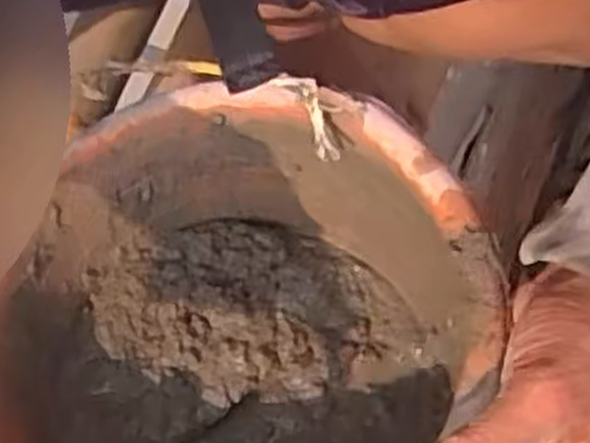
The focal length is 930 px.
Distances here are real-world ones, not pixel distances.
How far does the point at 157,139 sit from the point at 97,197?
4.9cm

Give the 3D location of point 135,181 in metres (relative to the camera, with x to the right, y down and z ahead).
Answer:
(-0.091, -0.023, 0.525)

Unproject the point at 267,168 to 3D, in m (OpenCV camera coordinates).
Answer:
(-0.016, -0.029, 0.524)

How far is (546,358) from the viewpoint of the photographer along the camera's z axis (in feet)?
1.162

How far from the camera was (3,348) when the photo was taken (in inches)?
18.82

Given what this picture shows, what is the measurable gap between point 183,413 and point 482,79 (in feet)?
3.261

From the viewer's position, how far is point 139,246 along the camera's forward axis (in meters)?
0.552

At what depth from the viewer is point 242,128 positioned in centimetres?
50.4

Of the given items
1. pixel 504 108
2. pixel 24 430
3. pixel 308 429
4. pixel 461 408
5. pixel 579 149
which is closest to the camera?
pixel 461 408

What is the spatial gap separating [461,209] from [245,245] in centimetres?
16.1

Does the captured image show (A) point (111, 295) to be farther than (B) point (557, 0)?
Yes

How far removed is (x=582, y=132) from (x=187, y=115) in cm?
32.7

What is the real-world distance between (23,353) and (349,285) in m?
0.190

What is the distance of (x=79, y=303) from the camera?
21.01 inches

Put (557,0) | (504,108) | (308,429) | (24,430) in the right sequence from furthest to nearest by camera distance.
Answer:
(504,108) → (308,429) → (24,430) → (557,0)

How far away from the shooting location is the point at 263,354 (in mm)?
524

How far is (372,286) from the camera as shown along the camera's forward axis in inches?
21.44

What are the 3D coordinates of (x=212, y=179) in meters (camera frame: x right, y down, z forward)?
(-0.048, -0.024, 0.539)

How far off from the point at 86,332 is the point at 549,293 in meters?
0.268

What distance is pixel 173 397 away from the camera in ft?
1.694

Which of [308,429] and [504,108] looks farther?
[504,108]

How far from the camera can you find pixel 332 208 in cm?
52.8

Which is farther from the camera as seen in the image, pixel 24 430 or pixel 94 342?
pixel 94 342
